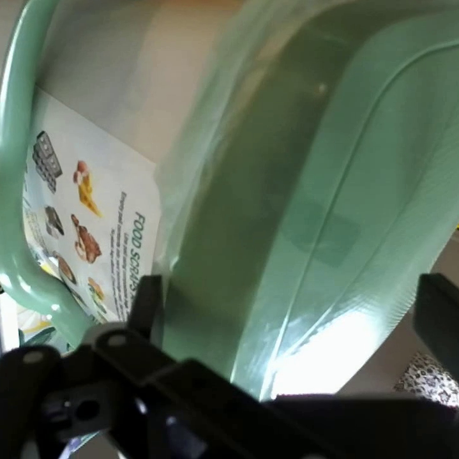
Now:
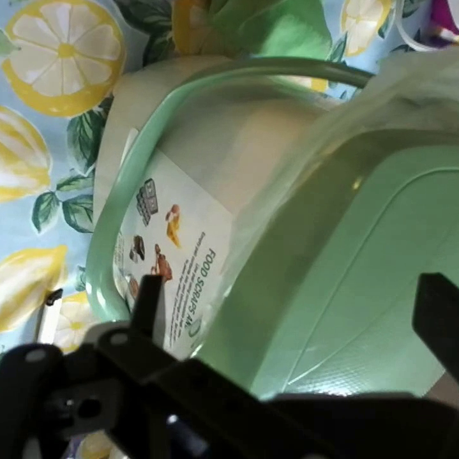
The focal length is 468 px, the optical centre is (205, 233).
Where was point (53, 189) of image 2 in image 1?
out of view
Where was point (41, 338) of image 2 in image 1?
[4, 327]
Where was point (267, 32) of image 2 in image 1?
out of view
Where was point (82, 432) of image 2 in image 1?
on the gripper
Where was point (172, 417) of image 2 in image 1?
on the gripper
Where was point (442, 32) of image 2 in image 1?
out of view
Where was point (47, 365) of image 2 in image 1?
on the gripper
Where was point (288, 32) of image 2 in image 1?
out of view
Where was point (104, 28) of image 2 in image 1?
out of view
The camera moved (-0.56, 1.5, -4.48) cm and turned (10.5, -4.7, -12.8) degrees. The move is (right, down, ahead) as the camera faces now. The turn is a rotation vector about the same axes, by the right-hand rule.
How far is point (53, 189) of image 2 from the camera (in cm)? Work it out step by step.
Match in image 1: out of view, so can't triangulate
Depth ≈ 33.7 cm
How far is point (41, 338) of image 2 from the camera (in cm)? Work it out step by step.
Match in image 1: (4, 327)
Lens distortion: small
With the camera's turn undone = (4, 327) rotated by (-10.5, 4.7, 12.8) degrees = (14, 371)
Disparity in y = 371 − 338 = 33 px
Pixels from centre = 371 − 233 = 138 px
Depth = (focal length × move down − pixels from centre × move ahead) ÷ disparity = (468 × 1.5 − 138 × (-4.48)) ÷ 33 = (702 − (-618.24)) ÷ 33 = 1320.24 ÷ 33 = 40.0 cm
